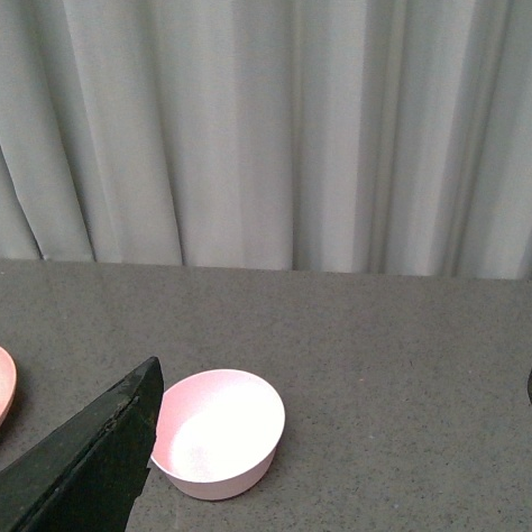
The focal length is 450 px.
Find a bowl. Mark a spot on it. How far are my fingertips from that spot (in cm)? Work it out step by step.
Where the fingertips would meet: at (335, 368), depth ≈ 10.0 cm
Bowl: at (221, 420), depth ≈ 44.4 cm
Forward = object depth − fingertip depth = 44.4 − 10.0 = 34.4 cm
Right of the fingertips ≈ -8.6 cm
Down from the fingertips ≈ 12.9 cm
Total distance = √(forward² + right² + down²) = √(34.4² + (-8.6)² + 12.9²) = 37.7 cm
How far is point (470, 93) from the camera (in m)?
0.568
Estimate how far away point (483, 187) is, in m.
0.665
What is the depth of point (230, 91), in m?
0.554
